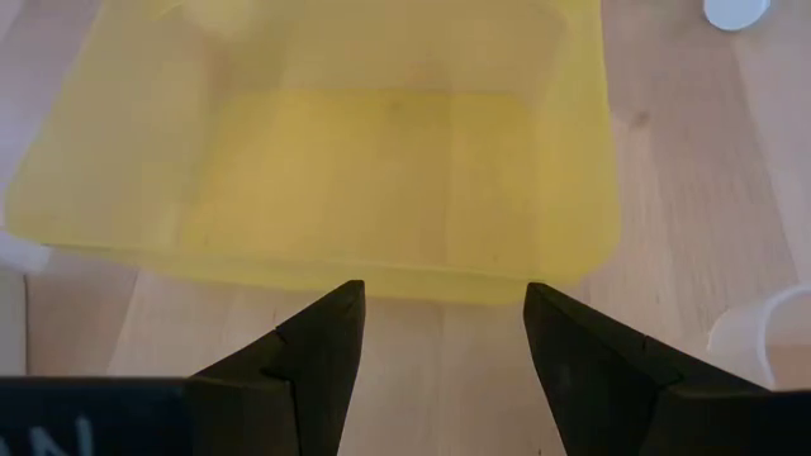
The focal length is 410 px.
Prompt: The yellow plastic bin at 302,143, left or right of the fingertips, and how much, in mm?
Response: 65 millimetres left.

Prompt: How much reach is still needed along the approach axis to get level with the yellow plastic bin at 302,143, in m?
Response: Roughly 0.115 metres ahead of the tips.

